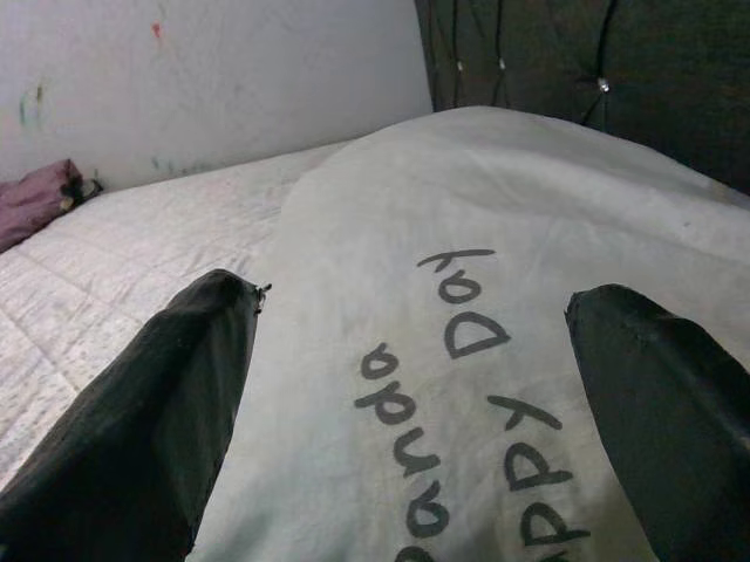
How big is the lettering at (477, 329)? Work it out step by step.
Actual size ≈ 2.1 cm
Edges: (444, 340), (497, 323)
Size in pixels = √((497 - 444)² + (340 - 323)²) = 56 px
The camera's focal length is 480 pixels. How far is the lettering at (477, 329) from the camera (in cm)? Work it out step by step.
Depth = focal length · actual size / size in pixels = 480 · 2.1 / 56 = 18.0 cm
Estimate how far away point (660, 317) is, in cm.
7.9
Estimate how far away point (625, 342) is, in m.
0.081
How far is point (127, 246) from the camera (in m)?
0.883
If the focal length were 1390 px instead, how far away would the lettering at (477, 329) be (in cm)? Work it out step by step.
Depth = focal length · actual size / size in pixels = 1390 · 2.1 / 56 = 52.1 cm
